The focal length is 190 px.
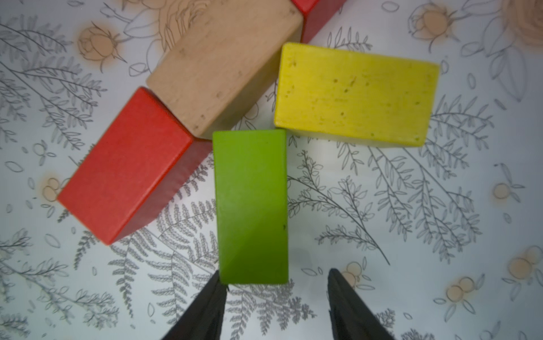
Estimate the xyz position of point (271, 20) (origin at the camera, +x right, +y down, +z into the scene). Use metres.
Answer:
(-0.001, -0.053, 0.072)

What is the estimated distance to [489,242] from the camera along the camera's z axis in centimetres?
10.7

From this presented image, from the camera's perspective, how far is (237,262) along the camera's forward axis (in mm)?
78

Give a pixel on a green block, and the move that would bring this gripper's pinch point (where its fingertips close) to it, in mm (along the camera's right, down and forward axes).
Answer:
[251, 203], offset (-10, -39, -19)

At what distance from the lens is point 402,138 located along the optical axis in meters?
0.07

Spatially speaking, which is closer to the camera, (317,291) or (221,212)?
(221,212)

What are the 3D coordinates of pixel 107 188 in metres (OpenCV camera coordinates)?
(-0.070, 0.007, 0.080)

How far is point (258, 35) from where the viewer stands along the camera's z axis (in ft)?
0.24

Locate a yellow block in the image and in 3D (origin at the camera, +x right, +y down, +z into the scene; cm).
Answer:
(355,94), at (3.1, -2.7, 7.3)

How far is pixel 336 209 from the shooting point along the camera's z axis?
0.353ft

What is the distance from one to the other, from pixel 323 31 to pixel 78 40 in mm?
132

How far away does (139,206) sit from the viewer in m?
0.08

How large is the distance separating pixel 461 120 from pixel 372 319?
0.11 metres

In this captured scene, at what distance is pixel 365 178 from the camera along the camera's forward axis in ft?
0.35

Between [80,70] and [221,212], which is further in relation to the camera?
[80,70]

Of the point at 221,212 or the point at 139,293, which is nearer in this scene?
the point at 221,212

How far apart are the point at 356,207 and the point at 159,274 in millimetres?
121

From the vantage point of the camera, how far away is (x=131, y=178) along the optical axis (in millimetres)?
79

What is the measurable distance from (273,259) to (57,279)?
0.14 metres
